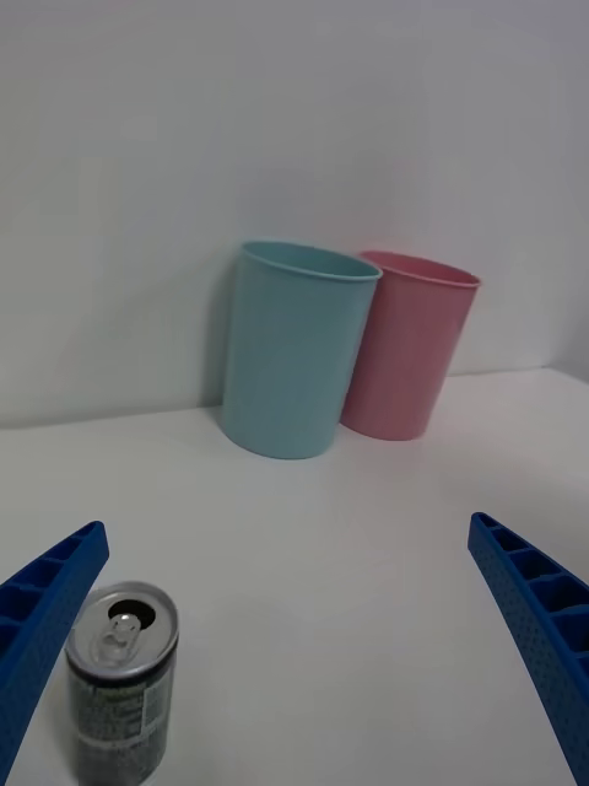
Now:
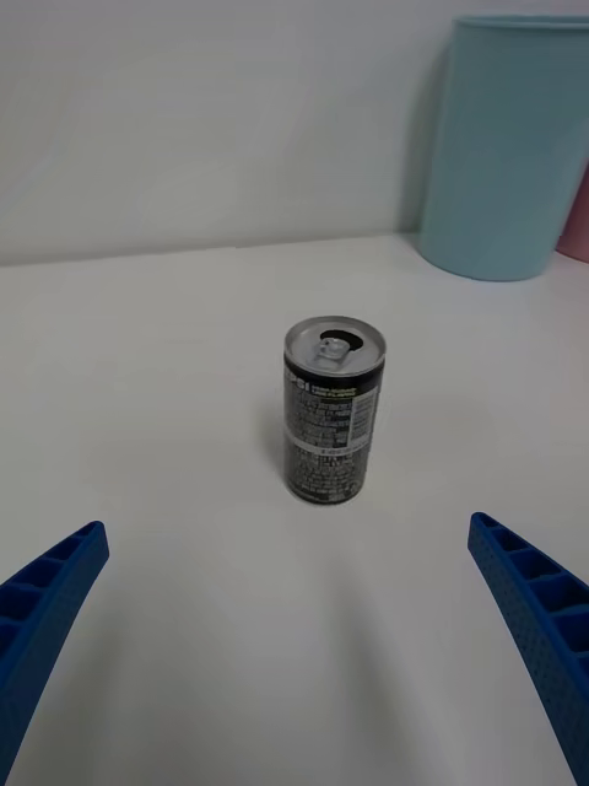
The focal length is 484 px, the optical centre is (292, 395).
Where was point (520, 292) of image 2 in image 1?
[313, 470]
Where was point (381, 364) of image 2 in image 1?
[174, 644]
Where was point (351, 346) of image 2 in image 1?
[142, 624]
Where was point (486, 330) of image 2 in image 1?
[285, 519]
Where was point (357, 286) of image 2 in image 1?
[162, 473]
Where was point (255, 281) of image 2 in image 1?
[49, 473]
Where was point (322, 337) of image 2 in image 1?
[110, 614]
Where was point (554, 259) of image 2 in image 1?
[339, 431]
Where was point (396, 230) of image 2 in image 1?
[200, 404]
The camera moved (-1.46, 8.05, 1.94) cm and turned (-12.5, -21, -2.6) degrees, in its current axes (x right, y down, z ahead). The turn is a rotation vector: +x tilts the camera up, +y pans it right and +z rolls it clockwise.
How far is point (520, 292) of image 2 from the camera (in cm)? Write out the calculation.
Same point in image 1: (313, 470)
Lens distortion: small
With the camera's turn undone = (313, 470) rotated by (12.5, 21, 2.6) degrees = (500, 370)
Disparity in y = 370 - 292 = 78 px
Pixels from centre = 370 - 395 = -25 px
Depth = (focal length * move down - pixels from centre * move ahead) / disparity = (484 * 8.05 - (-25) * 1.94) / 78 = (3896.2 - (-48.5)) / 78 = 3944.7 / 78 = 50.6 cm
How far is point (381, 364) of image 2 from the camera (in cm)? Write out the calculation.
Same point in image 1: (174, 644)
Lens distortion: small
With the camera's turn undone = (174, 644) rotated by (12.5, 21, 2.6) degrees = (349, 516)
Disparity in y = 516 - 364 = 152 px
Pixels from centre = 516 - 395 = 121 px
Depth = (focal length * move down - pixels from centre * move ahead) / disparity = (484 * 8.05 - 121 * 1.94) / 152 = (3896.2 - 234.74) / 152 = 3661.46 / 152 = 24.1 cm
